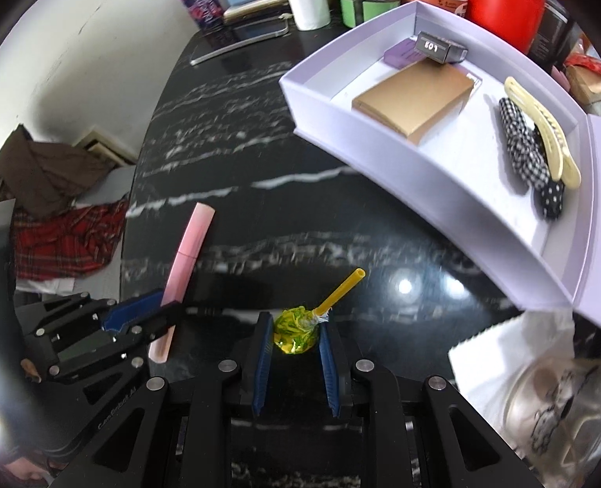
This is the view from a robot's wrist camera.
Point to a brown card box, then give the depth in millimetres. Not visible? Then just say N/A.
[414, 95], 121 millimetres
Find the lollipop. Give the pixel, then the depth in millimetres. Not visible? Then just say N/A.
[295, 331], 107 millimetres
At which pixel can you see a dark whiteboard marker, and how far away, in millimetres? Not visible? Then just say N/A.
N/A
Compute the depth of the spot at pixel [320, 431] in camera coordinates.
~127 millimetres
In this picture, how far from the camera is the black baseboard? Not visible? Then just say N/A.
N/A
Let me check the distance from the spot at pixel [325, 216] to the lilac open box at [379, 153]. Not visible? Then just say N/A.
~56 millimetres
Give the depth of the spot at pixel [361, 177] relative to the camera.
~161 millimetres
